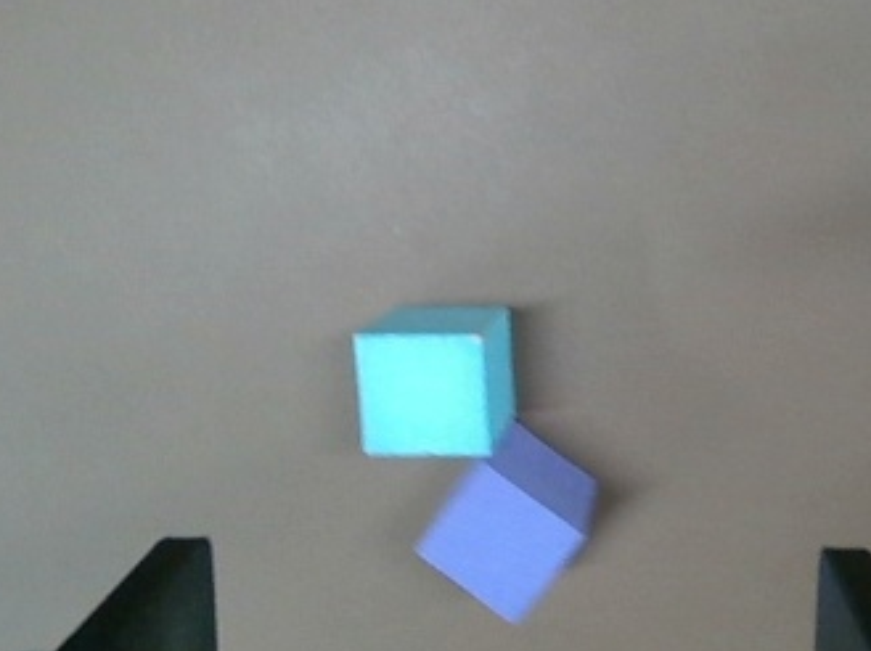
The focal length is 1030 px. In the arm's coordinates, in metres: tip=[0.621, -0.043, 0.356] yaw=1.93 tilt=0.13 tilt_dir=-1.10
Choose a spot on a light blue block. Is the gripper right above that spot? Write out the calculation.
Light blue block: at (435, 374)
Where the gripper would land: (654, 261)
Error right in the picture ≈ -0.099 m
Error up in the picture ≈ -0.045 m
Picture right, in the arm's axes = (cos(yaw), sin(yaw)) = (cos(1.93), sin(1.93)) = (-0.352, 0.936)
Picture up, in the arm's axes = (-sin(yaw), cos(yaw)) = (-0.936, -0.352)
Move = error right × picture right + error up × picture up = -0.099 × (-0.352, 0.936) + (-0.045) × (-0.936, -0.352) = (0.077, -0.077) m
New position = tip + move = (0.621, -0.043) + (0.077, -0.077) = (0.698, -0.120) m
Length of the move = √(0.077² + (-0.077)²) = 0.109 m
Lined up (within 0.02 m)? 0.109 ≥ 0.02, so no
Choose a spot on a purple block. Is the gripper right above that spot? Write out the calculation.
Purple block: at (512, 525)
Where the gripper would land: (654, 261)
Error right in the picture ≈ -0.065 m
Error up in the picture ≈ -0.117 m
Picture right, in the arm's axes = (cos(yaw), sin(yaw)) = (cos(1.93), sin(1.93)) = (-0.352, 0.936)
Picture up, in the arm's axes = (-sin(yaw), cos(yaw)) = (-0.936, -0.352)
Move = error right × picture right + error up × picture up = -0.065 × (-0.352, 0.936) + (-0.117) × (-0.936, -0.352) = (0.132, -0.020) m
New position = tip + move = (0.621, -0.043) + (0.132, -0.020) = (0.753, -0.063) m
Length of the move = √(0.132² + (-0.020)²) = 0.134 m
Lined up (within 0.02 m)? 0.134 ≥ 0.02, so no
